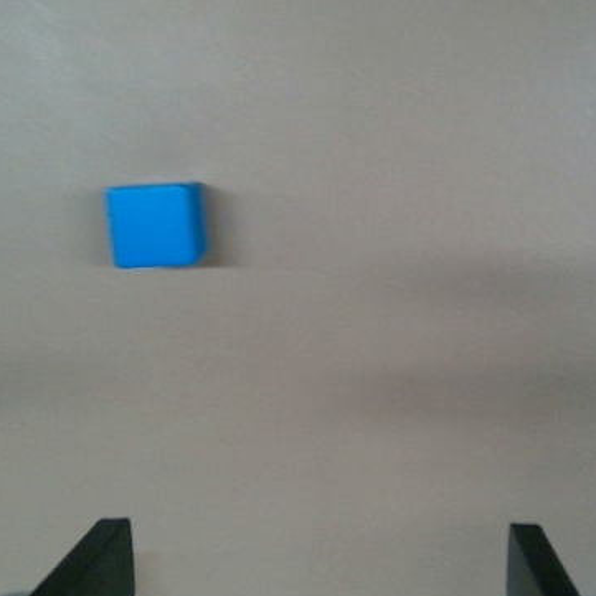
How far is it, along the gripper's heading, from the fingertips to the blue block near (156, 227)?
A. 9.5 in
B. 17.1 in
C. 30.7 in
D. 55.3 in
A
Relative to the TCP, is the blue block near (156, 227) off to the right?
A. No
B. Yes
A
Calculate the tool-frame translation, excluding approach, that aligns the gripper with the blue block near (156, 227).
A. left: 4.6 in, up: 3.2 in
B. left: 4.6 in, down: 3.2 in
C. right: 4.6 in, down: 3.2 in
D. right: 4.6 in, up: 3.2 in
A
